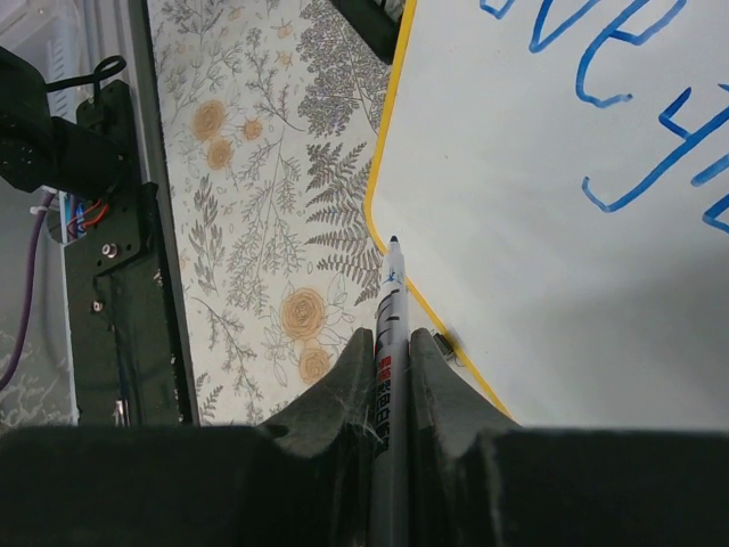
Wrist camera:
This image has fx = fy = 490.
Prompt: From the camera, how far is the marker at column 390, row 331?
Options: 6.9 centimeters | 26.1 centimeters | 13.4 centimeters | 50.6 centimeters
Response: 13.4 centimeters

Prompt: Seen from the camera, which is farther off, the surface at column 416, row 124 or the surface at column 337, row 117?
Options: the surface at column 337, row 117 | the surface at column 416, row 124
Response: the surface at column 337, row 117

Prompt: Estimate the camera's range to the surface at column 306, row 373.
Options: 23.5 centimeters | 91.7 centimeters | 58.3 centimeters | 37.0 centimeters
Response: 37.0 centimeters

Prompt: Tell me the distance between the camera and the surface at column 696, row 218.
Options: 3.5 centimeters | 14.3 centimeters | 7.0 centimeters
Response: 14.3 centimeters

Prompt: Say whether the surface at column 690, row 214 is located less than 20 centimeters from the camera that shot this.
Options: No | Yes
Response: Yes

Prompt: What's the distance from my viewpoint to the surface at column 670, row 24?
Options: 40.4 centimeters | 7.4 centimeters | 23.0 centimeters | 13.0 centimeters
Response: 13.0 centimeters

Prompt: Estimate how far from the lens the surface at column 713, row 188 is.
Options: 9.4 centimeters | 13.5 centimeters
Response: 13.5 centimeters

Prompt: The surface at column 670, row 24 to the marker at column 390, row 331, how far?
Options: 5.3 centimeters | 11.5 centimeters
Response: 11.5 centimeters

